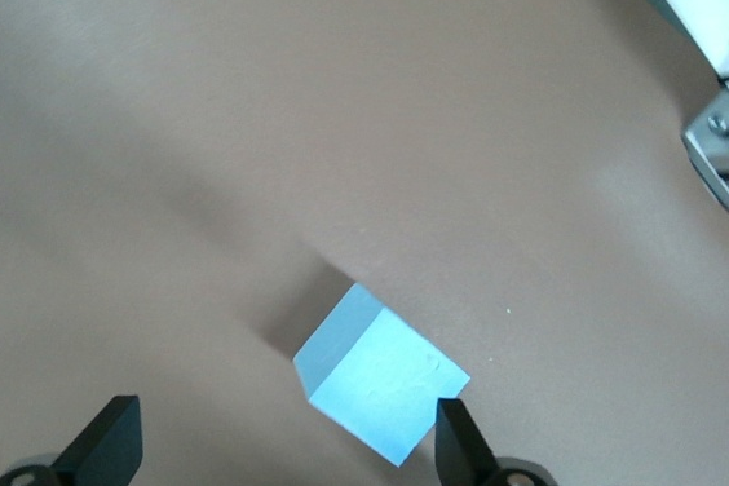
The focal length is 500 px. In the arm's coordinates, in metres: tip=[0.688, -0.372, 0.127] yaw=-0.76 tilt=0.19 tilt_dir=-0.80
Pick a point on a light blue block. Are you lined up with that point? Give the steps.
Light blue block: at (369, 370)
Spot straight below the gripper: (258, 323)
Gap right in the image ≈ 0.049 m
Gap up in the image ≈ -0.010 m
Image right, in the arm's axes = (cos(yaw), sin(yaw)) = (cos(-0.76), sin(-0.76)) = (0.725, -0.689)
Image up, in the arm's axes = (-sin(yaw), cos(yaw)) = (0.689, 0.725)
Move = gap right * image right + gap up * image up = 0.049 * (0.725, -0.689) + (-0.010) * (0.689, 0.725) = (0.029, -0.041) m
New position = tip + move = (0.688, -0.372) + (0.029, -0.041) = (0.717, -0.413) m
Distance to move = sqrt(0.029^2 + (-0.041)^2) = 0.050 m
Lined up (within 0.02 m)? 0.050 >= 0.02, so no
